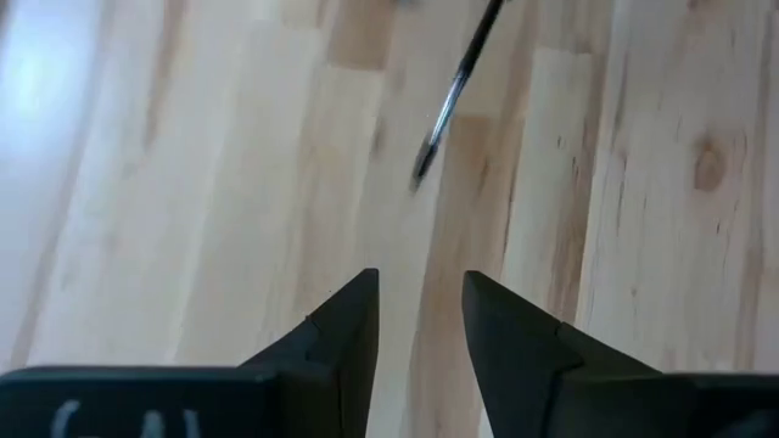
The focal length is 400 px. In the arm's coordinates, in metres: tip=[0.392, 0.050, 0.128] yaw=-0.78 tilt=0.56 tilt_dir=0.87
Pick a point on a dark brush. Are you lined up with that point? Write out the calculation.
Dark brush: pixel (457, 84)
Going straight down, the gripper lands at: (422, 298)
Offset right in the image ≈ 0.024 m
Offset up in the image ≈ 0.128 m
Image right, in the arm's axes = (cos(yaw), sin(yaw)) = (cos(-0.78), sin(-0.78)) = (0.711, -0.703)
Image up, in the arm's axes = (-sin(yaw), cos(yaw)) = (0.703, 0.711)
Move = offset right × image right + offset up × image up = 0.024 × (0.711, -0.703) + 0.128 × (0.703, 0.711) = (0.107, 0.074) m
New position = tip + move = (0.392, 0.050) + (0.107, 0.074) = (0.499, 0.124) m
Length of the move = √(0.107² + 0.074²) = 0.130 m
Lined up (within 0.02 m)? 0.130 ≥ 0.02, so no
